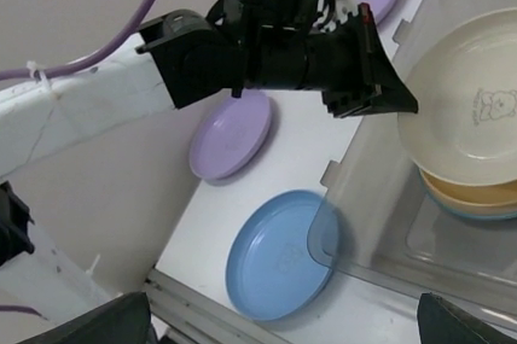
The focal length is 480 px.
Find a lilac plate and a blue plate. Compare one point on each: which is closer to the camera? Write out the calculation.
Lilac plate: pixel (231, 135), depth ~ 90.8 cm
Blue plate: pixel (273, 277), depth ~ 67.6 cm
Depths: 67.6 < 90.8
Closer to the camera: blue plate
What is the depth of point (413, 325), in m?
0.524
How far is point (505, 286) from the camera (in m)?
0.480
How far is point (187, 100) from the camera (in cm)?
39.7
